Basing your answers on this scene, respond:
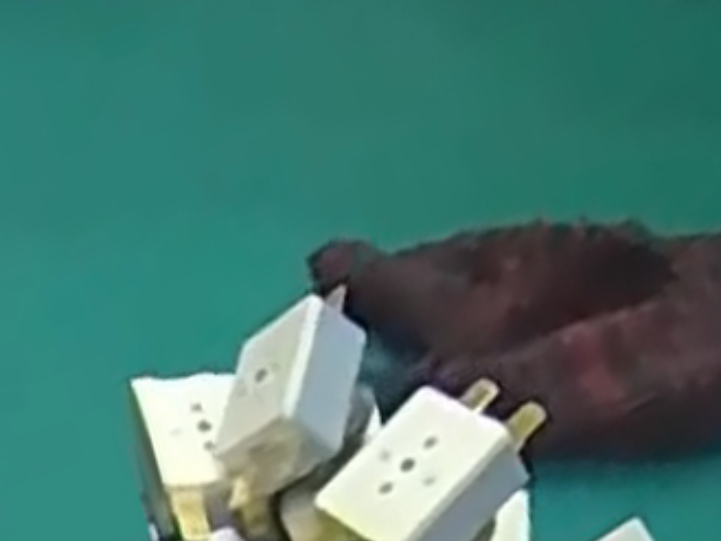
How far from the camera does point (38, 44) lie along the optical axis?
0.745 m

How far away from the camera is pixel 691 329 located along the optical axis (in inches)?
21.87

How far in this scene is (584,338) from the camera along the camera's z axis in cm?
54.5

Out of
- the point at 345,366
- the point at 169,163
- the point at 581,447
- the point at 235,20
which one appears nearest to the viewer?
the point at 345,366

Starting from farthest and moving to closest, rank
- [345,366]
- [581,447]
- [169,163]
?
[169,163]
[581,447]
[345,366]

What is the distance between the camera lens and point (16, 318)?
61.3 centimetres

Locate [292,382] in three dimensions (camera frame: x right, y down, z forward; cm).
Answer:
(-1.5, 2.5, 37.5)

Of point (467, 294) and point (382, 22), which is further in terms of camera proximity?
point (382, 22)

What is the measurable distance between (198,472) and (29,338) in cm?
23.0

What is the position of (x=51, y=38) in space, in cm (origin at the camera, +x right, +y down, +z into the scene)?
(-13.7, -10.3, 75.1)

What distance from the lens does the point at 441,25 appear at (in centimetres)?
80.9

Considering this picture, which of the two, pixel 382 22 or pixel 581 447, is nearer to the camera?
pixel 581 447

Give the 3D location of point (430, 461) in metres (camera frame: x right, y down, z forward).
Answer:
(0.015, 0.041, 0.366)

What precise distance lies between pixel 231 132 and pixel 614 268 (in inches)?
8.61

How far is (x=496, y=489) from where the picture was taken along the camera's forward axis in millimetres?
367

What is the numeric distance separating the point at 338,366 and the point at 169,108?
35.9 cm

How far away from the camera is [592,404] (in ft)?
1.710

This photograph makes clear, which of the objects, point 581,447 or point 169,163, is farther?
point 169,163

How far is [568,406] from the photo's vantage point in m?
0.516

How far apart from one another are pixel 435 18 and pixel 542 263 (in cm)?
29.1

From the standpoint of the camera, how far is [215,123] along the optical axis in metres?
0.722

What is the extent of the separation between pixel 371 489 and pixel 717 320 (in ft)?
0.730

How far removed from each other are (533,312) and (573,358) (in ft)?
0.070
